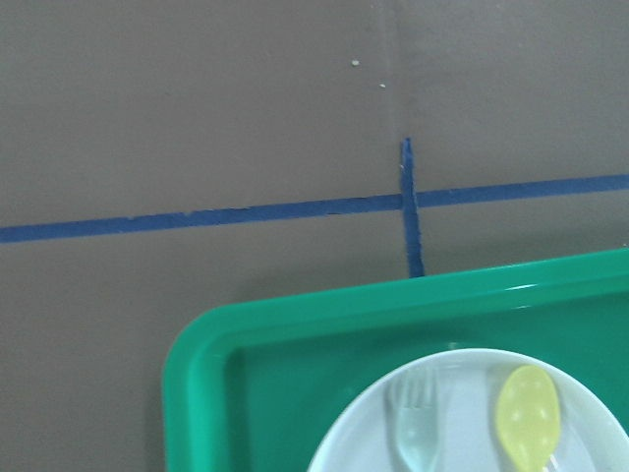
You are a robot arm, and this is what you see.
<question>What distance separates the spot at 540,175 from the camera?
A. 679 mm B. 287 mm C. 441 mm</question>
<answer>B. 287 mm</answer>
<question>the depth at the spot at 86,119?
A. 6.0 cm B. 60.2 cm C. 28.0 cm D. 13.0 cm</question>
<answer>C. 28.0 cm</answer>
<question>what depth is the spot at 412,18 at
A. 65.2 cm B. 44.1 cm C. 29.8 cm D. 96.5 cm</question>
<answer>C. 29.8 cm</answer>
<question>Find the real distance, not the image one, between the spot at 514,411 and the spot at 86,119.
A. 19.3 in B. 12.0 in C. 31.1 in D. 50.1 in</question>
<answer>B. 12.0 in</answer>
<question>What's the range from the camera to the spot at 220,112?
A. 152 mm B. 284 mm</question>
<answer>B. 284 mm</answer>
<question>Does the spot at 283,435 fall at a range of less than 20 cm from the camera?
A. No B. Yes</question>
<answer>A. No</answer>
